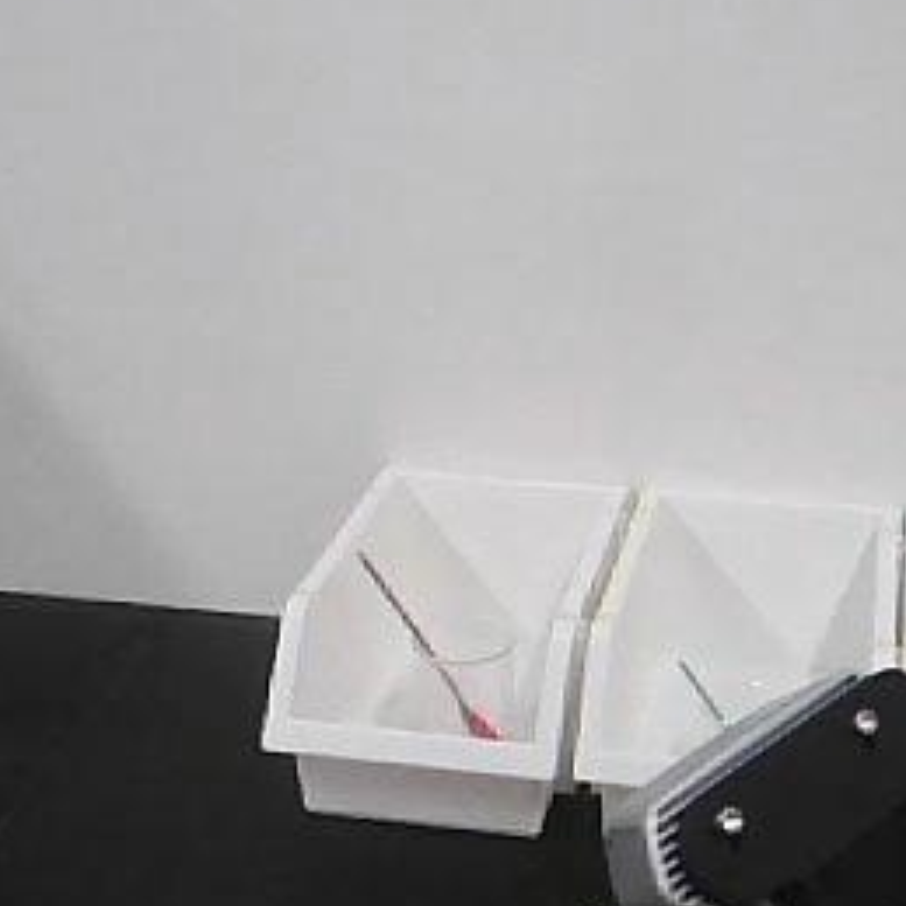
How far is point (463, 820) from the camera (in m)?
0.90
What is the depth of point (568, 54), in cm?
94.5
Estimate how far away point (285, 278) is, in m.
1.03
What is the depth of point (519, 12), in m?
0.94
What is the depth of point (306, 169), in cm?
99.6
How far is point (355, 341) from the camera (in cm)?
103.8
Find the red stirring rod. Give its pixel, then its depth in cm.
(477, 725), 99.4 cm
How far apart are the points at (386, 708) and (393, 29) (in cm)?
38.7
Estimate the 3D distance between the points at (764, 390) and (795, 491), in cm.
6.5
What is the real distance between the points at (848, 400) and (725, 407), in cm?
7.1
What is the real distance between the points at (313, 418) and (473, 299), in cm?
13.0
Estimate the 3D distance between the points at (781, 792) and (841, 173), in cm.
64.3
